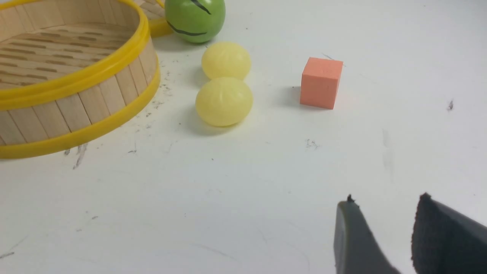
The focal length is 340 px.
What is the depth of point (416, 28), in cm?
47.7
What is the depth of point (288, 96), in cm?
37.5
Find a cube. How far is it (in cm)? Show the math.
Position in the image: (320, 79)
Endpoints: (316, 106), (324, 59)
Span in pixels = √((324 - 316)² + (106 - 59)²) = 48 px
True span ≈ 4.8 cm
Depth = focal length × true span / span in pixels = 340 × 4.8 / 48 = 34.0 cm
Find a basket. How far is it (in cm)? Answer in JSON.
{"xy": [80, 75], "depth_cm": 29.3}
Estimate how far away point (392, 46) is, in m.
0.443
